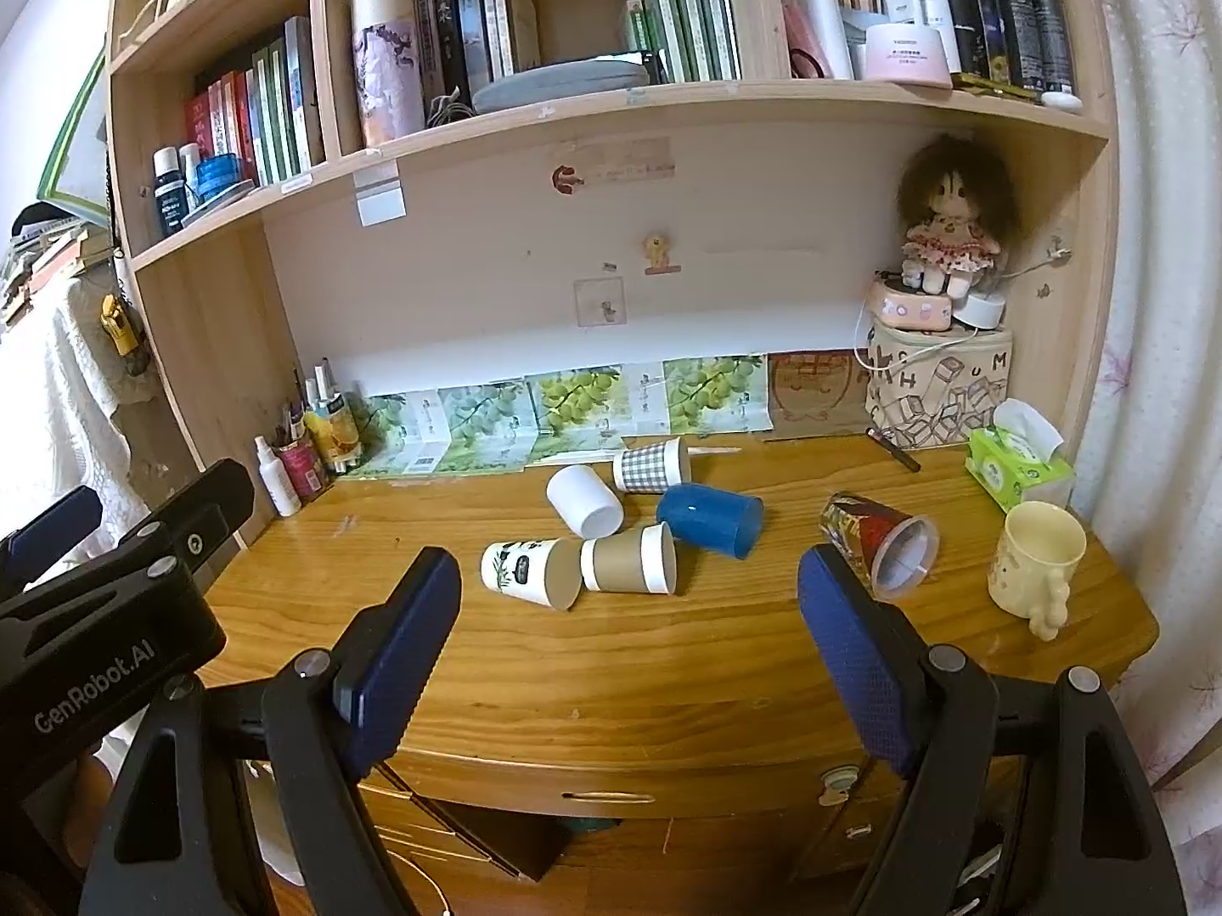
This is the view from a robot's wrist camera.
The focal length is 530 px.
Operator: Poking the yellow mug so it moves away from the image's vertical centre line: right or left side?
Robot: Left
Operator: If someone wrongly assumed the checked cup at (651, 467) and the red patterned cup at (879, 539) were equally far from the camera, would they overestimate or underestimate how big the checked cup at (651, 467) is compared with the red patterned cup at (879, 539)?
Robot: Underestimate
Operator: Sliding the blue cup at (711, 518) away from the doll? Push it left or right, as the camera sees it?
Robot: Left
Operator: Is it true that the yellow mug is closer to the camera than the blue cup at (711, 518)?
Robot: Yes
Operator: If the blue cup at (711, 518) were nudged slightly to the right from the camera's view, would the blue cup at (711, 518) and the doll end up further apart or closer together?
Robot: Closer together
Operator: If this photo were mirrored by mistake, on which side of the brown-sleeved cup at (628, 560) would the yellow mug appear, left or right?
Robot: Left
